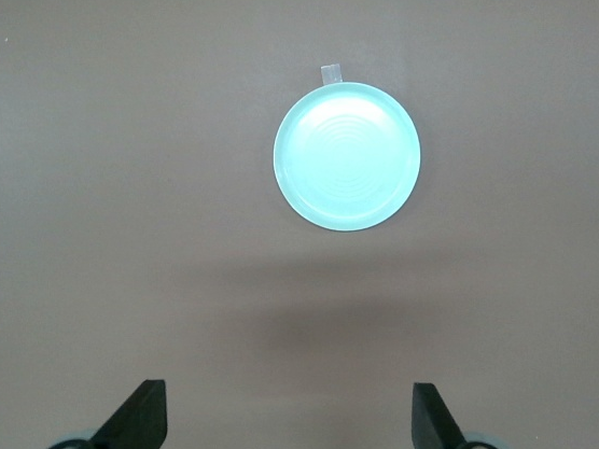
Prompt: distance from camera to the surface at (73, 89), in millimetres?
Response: Roughly 546 mm from the viewpoint.

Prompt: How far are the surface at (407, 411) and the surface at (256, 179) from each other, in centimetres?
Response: Around 39 cm.

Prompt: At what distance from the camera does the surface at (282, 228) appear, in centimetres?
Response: I'd say 55 cm.

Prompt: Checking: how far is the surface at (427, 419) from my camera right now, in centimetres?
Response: 12 cm, roughly.

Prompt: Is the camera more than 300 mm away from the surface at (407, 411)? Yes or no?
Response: Yes

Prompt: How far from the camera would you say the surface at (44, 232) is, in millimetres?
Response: It's roughly 581 mm from the lens.

